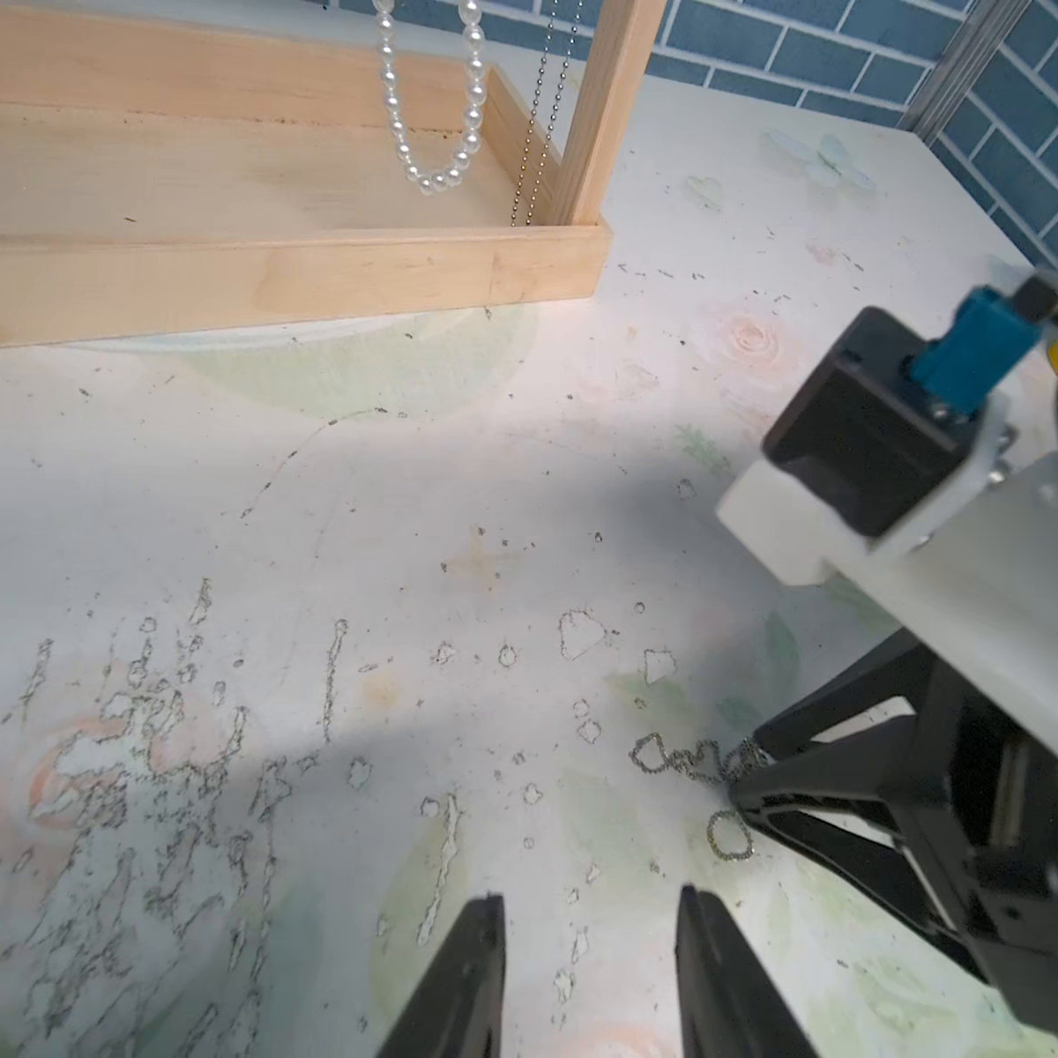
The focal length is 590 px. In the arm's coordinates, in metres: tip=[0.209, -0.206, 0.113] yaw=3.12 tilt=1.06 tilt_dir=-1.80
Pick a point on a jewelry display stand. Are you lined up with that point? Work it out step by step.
Jewelry display stand: at (48, 174)
Where the gripper would land if lowered straight down: (474, 929)
Error right in the image ≈ -0.210 m
Error up in the image ≈ 0.265 m
Image right, in the arm's axes = (cos(yaw), sin(yaw)) = (cos(3.12), sin(3.12)) = (-1.000, 0.022)
Image up, in the arm's axes = (-sin(yaw), cos(yaw)) = (-0.022, -1.000)
Move = error right * image right + error up * image up = -0.210 * (-1.000, 0.022) + 0.265 * (-0.022, -1.000) = (0.204, -0.270) m
Target = tip + move = (0.209, -0.206) + (0.204, -0.270) = (0.413, -0.476) m
Length of the move = sqrt(0.204^2 + (-0.270)^2) = 0.338 m
Lined up (within 0.02 m)? 0.338 >= 0.02, so no
